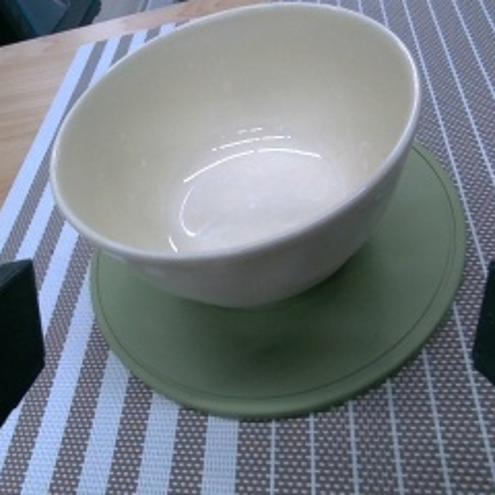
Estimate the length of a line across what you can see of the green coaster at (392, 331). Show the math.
Real size ≈ 13.7 cm
Edges: (123, 359), (465, 244)
Size in pixels = sqrt((465 - 123)^2 + (359 - 244)^2) = 361 px
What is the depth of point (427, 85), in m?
0.23
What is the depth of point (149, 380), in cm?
16.7
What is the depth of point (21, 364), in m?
0.08
